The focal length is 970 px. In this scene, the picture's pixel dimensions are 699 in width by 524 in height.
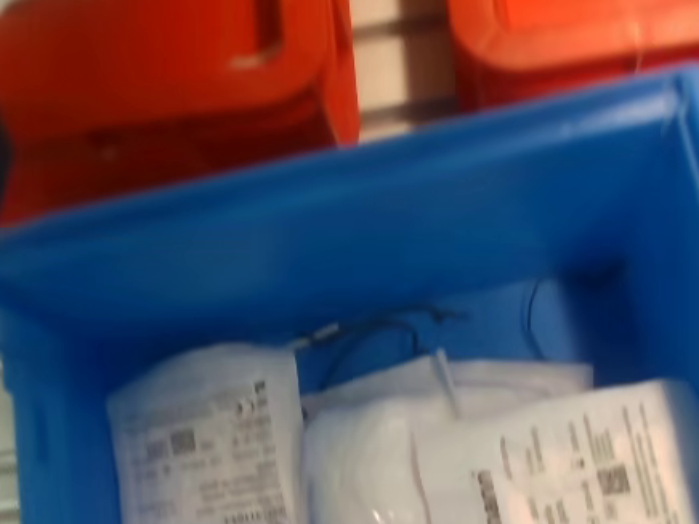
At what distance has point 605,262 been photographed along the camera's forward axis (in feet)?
1.184

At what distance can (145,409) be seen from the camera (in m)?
0.352

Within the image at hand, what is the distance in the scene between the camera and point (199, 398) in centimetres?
35.0

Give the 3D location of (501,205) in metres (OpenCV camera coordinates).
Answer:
(0.047, -0.017, 0.301)

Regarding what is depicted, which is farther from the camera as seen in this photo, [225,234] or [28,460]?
[28,460]

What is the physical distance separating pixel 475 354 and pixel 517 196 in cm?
9.2

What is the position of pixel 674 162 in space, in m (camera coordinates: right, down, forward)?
(0.089, -0.027, 0.271)

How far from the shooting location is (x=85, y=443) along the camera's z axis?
0.333 metres

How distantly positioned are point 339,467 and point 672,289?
120mm

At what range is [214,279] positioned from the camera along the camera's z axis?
0.317 m

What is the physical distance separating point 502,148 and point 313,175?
53 mm

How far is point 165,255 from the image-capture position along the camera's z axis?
0.290 metres

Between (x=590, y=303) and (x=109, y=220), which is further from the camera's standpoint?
(x=590, y=303)

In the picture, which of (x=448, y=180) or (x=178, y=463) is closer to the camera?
(x=448, y=180)

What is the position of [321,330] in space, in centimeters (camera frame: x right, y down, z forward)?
(-1.1, 2.7, 38.1)

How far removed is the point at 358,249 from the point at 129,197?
77mm

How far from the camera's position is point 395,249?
32.1 cm

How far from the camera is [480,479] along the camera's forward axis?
30.3cm

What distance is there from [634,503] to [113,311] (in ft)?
0.577

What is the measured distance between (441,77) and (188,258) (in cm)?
16.3

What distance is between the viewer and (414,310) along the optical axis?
0.378 metres

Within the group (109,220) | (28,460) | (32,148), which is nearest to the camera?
(109,220)

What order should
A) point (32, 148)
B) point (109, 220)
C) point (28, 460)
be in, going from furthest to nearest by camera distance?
point (32, 148)
point (28, 460)
point (109, 220)
